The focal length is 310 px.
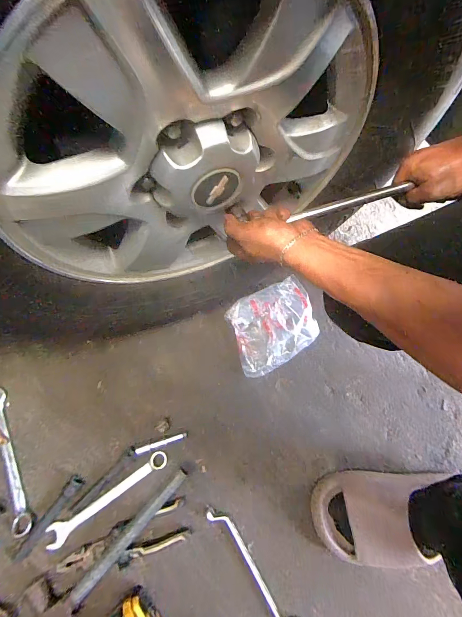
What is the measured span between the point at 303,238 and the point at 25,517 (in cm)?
64.6

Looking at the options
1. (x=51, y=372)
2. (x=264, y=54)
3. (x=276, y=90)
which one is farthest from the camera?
(x=51, y=372)

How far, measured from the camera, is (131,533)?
1.835 feet

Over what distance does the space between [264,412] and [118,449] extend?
0.895ft

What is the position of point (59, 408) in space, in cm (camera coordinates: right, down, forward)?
(-32.6, 18.4, 65.6)

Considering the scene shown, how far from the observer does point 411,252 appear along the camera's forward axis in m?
0.395

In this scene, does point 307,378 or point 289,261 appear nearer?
point 289,261

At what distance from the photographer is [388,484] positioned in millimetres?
558

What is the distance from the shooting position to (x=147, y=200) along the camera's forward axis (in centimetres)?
36.4

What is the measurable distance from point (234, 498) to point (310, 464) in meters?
0.142

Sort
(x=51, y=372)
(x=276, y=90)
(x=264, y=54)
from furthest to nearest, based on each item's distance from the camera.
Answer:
(x=51, y=372) → (x=276, y=90) → (x=264, y=54)

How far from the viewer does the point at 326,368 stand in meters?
0.630

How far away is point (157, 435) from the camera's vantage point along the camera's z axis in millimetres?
623

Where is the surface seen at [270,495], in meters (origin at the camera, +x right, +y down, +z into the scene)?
(0.071, 0.312, 0.580)

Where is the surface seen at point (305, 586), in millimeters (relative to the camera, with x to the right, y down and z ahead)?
(125, 445, 569)

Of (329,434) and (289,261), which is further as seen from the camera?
(329,434)

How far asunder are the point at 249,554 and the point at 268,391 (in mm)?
253

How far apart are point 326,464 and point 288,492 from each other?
81mm

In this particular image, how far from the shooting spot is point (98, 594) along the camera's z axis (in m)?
0.583

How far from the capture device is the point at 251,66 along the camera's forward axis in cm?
25.3

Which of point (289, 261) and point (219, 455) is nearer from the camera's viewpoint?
point (289, 261)

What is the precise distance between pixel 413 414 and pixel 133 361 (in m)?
0.557

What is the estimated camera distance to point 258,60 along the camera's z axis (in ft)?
0.815
